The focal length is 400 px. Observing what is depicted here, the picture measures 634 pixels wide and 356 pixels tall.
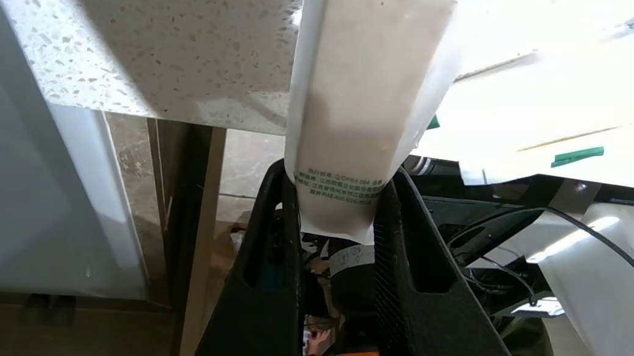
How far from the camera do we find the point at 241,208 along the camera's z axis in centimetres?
149.9

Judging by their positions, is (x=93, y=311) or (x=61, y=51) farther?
(x=93, y=311)

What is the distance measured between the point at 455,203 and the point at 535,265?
0.230 m

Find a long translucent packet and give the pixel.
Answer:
(363, 87)

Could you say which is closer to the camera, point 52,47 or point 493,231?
point 52,47

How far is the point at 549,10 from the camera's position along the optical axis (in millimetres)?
194

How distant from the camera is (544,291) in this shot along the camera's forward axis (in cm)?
52.6

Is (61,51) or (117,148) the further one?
(117,148)

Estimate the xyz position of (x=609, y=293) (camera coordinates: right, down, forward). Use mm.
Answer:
(313, 124, 428)

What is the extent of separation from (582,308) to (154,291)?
34.84 inches

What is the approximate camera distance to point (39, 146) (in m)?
0.523

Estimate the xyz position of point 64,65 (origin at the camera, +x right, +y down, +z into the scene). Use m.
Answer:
(-0.132, -0.059, 0.205)

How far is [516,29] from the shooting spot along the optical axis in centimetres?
20.3

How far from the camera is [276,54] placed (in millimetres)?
204

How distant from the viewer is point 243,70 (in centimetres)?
21.2

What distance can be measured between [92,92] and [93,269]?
0.757 metres

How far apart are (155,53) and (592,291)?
501mm

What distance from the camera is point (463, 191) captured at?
379 millimetres
